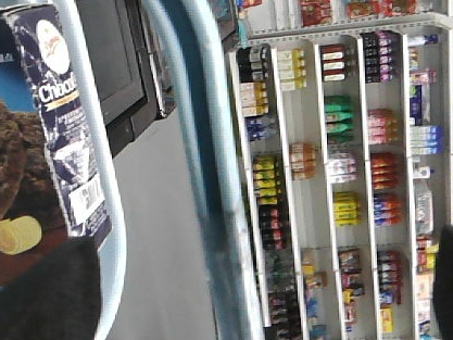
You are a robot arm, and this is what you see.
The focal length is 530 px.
remaining stroke from fingertips to the cookies seen at [9, 145]: 11cm
the cookies seen at [9, 145] L/R of the fingertips: left
